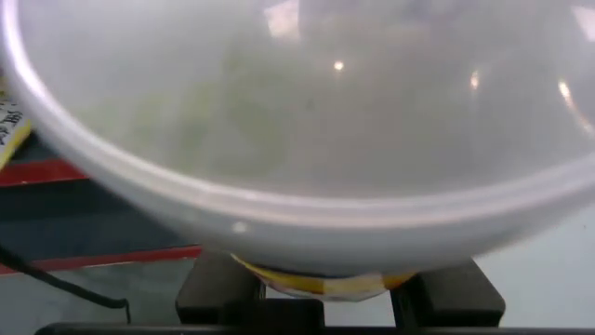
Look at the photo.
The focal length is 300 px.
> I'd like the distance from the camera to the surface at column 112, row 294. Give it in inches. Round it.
About 34in.
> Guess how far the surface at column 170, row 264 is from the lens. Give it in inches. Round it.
About 35in.
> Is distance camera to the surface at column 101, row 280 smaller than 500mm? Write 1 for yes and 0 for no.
0
